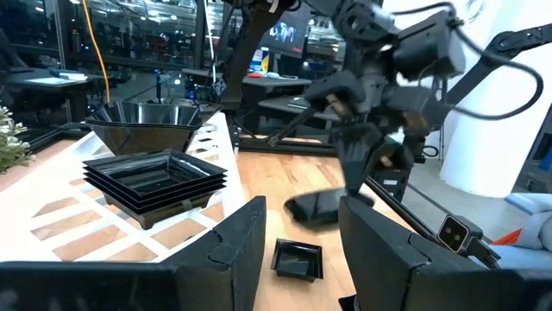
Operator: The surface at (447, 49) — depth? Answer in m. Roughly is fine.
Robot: 0.31 m.
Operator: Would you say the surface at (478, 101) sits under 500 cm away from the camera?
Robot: Yes.
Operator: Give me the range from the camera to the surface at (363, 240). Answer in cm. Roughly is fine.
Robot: 8 cm.
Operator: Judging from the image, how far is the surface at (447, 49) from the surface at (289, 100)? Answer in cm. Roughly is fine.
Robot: 102 cm.
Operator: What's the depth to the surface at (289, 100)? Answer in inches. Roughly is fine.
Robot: 51 in.
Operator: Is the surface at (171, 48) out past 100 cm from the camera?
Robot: Yes.
